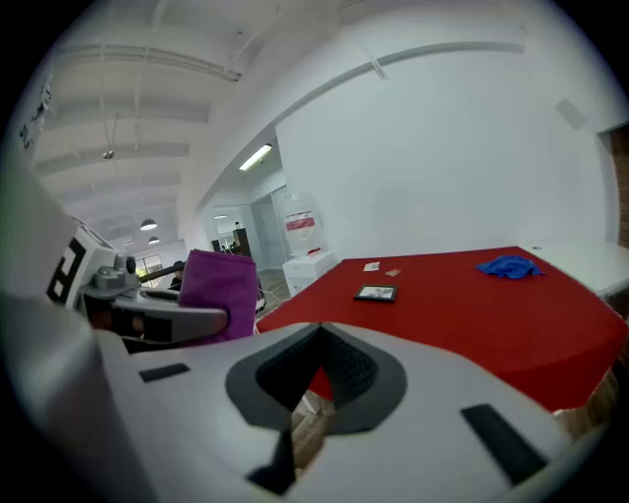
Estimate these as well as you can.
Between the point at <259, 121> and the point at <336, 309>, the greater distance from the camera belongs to the point at <259, 121>.
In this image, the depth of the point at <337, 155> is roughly 38.2in.
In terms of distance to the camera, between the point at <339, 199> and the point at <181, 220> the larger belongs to the point at <181, 220>.
